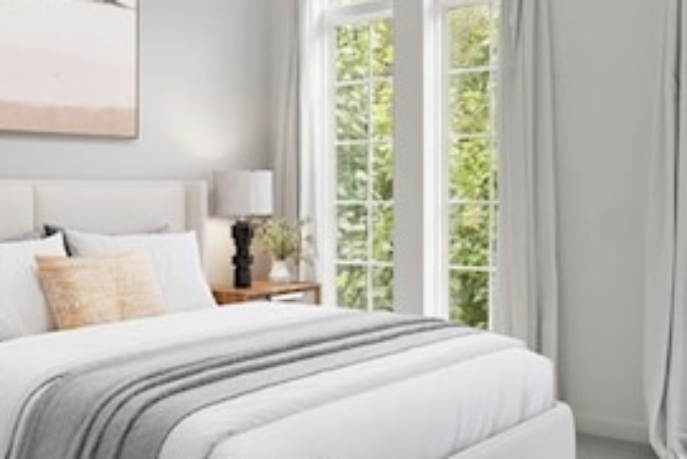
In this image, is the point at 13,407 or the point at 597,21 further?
the point at 597,21

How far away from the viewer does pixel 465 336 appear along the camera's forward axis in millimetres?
3380

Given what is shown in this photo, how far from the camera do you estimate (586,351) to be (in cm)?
424

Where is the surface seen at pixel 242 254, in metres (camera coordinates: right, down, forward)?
(-0.56, 0.14, 5.20)

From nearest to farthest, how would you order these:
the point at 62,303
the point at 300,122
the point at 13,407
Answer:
the point at 13,407 < the point at 62,303 < the point at 300,122

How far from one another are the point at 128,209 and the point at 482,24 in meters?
2.14

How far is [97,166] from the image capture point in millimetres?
4920

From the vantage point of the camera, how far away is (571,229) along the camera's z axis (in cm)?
427

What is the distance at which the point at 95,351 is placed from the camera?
3.12 metres

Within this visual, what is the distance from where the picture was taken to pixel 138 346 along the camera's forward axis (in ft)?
10.5

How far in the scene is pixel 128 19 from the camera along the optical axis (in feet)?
16.4

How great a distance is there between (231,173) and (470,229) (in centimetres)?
142

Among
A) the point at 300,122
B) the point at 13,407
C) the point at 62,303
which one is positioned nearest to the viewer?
the point at 13,407

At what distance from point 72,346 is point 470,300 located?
7.53ft

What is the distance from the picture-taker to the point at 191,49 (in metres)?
5.34

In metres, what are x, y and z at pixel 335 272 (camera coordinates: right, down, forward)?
(-0.02, 0.27, 5.54)

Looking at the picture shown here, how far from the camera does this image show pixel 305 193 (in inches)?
217

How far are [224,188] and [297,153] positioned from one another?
0.60 meters

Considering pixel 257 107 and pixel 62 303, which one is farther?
pixel 257 107

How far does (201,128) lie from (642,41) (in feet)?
8.85

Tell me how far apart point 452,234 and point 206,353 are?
221 centimetres

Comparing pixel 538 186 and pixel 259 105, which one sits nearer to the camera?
pixel 538 186

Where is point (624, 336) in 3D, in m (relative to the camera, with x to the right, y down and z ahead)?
(1.38, 0.52, 4.10)
